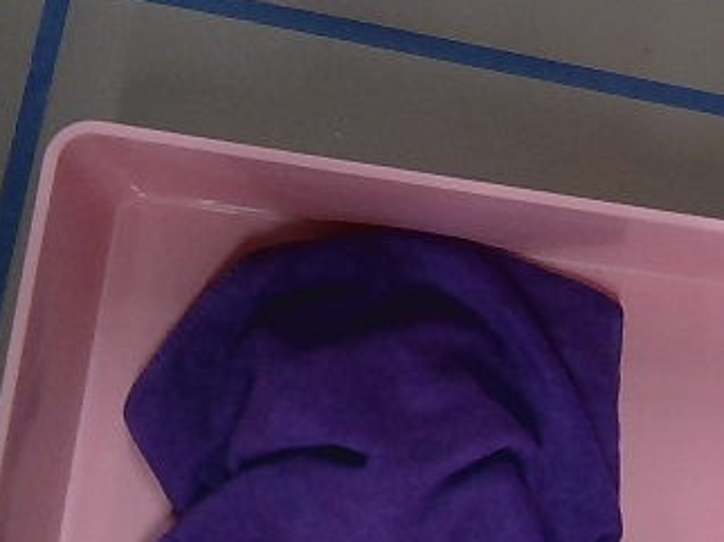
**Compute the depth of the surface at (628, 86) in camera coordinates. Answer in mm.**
464 millimeters

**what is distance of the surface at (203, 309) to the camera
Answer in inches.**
16.9 inches

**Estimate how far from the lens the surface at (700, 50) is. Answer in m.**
0.469 meters

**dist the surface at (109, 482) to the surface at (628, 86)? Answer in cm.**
28.0 centimeters

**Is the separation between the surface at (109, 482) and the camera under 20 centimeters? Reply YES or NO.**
NO

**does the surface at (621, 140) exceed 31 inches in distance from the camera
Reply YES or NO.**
NO

